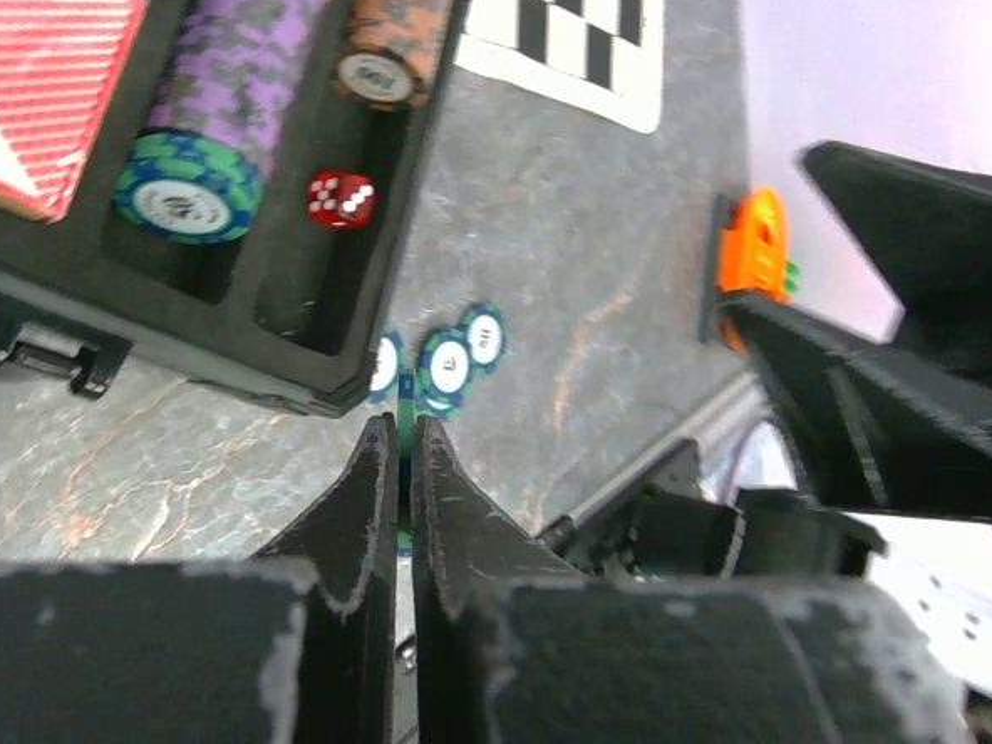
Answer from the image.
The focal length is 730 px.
How wide do my fingers need to spread to hold the red die at (x=339, y=191)? Measure in inches. Answer in JSON.
Answer:
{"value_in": 1}
narrower than 3 in, the teal chip at (x=190, y=183)? Answer in JSON.
Answer:
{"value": true}
How far does the red die at (x=339, y=191) lie from the point of view of this shot? Measure in inches. Answer in JSON.
Answer:
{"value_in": 10}
please estimate depth for the teal chip at (x=190, y=183)
Measure in inches. Answer in JSON.
Answer:
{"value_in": 8}
